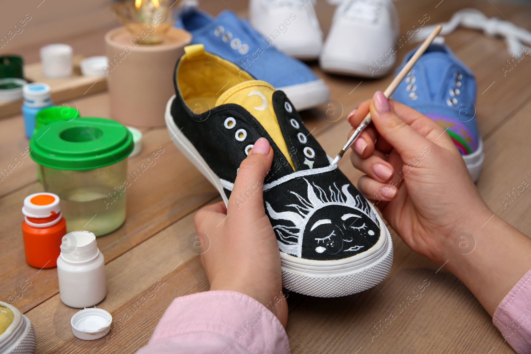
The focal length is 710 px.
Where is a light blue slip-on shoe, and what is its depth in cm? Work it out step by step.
Pixel: (253, 54)
Edges: (180, 9), (326, 99)
Span in pixels = √((326 - 180)² + (99 - 9)²) = 172 px
True span ≈ 19.2 cm
Distance = focal length · true span / span in pixels = 710 · 19.2 / 172 = 79.3 cm
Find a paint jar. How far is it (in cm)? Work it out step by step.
Pixel: (85, 170)
Edges: (69, 121), (106, 233)
Span in pixels = √((106 - 69)² + (233 - 121)²) = 118 px
True span ≈ 9.2 cm
Distance = focal length · true span / span in pixels = 710 · 9.2 / 118 = 55.4 cm
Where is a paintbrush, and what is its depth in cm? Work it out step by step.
Pixel: (390, 90)
Edges: (331, 164), (440, 25)
Span in pixels = √((440 - 331)² + (164 - 25)²) = 177 px
True span ≈ 14.1 cm
Distance = focal length · true span / span in pixels = 710 · 14.1 / 177 = 56.6 cm
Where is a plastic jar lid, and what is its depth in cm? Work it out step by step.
Pixel: (81, 144)
Edges: (30, 148), (131, 140)
Span in pixels = √((131 - 30)² + (148 - 140)²) = 101 px
True span ≈ 7.9 cm
Distance = focal length · true span / span in pixels = 710 · 7.9 / 101 = 55.5 cm
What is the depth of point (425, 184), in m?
0.527
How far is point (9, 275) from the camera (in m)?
0.533
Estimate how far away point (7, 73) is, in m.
0.758
